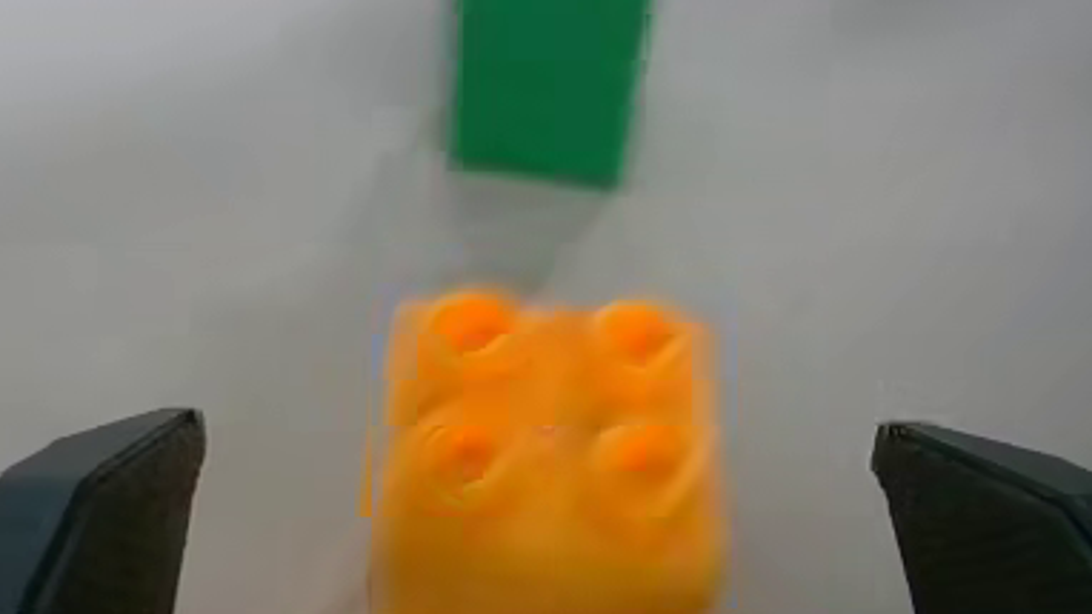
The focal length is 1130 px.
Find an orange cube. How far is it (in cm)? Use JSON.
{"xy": [550, 509], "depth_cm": 10.5}
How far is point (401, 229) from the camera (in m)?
0.188
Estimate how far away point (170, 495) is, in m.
0.095
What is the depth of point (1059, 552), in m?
0.075
